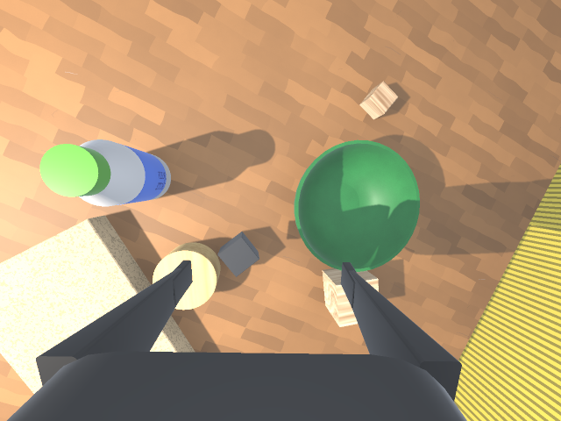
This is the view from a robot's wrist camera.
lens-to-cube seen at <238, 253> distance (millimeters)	235
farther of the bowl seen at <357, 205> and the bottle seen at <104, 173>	bowl
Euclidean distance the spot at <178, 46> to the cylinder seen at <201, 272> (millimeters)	221
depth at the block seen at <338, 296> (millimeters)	239
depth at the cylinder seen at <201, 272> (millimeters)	228
